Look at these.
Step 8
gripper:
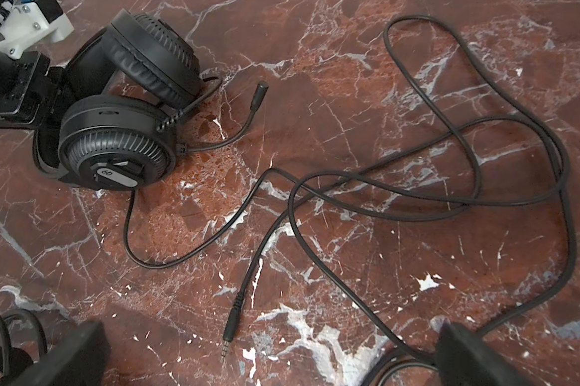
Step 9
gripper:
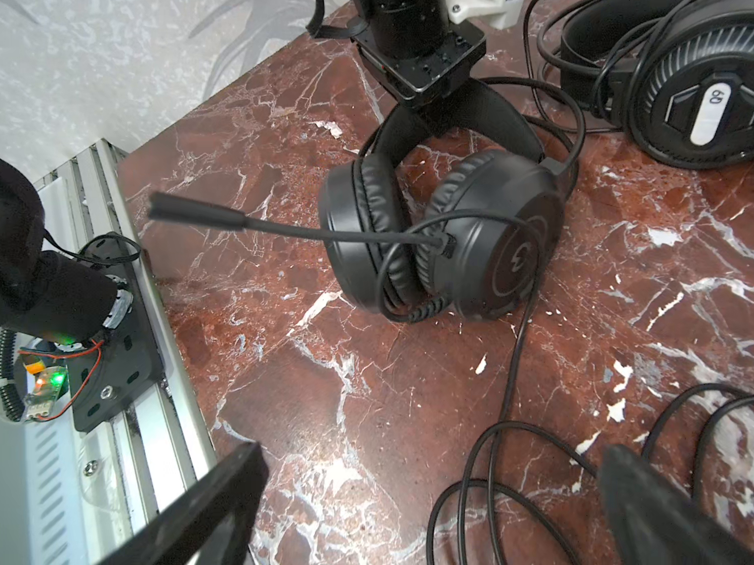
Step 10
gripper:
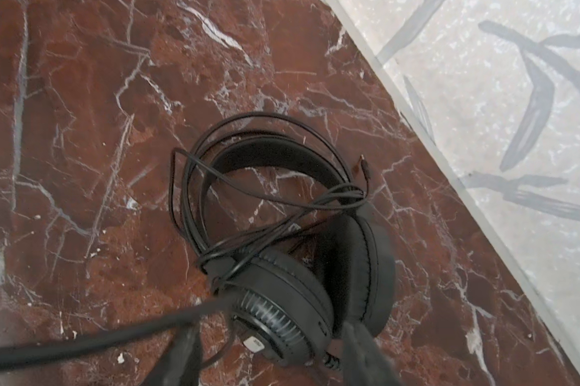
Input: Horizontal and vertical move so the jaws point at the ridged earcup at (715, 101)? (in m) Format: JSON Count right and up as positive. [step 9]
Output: {"right_m": 0.181, "up_m": 0.077}
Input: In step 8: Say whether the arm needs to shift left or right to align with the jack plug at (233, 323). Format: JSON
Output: {"value": "left"}
